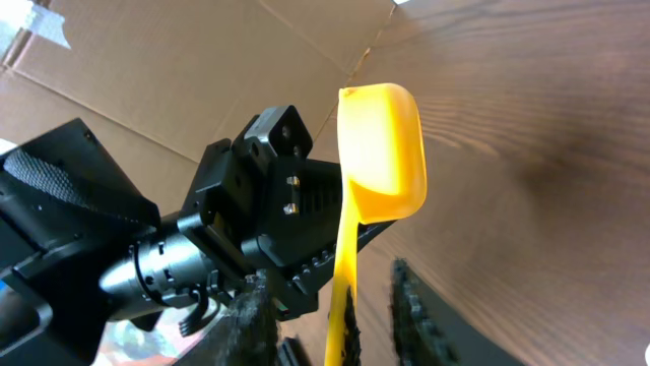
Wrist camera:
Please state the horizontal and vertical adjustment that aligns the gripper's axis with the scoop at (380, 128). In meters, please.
0.022 right, 0.037 up
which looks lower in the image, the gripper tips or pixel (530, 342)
pixel (530, 342)
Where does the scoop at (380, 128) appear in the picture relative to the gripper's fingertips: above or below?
above
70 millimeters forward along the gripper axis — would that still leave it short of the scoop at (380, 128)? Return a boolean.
false
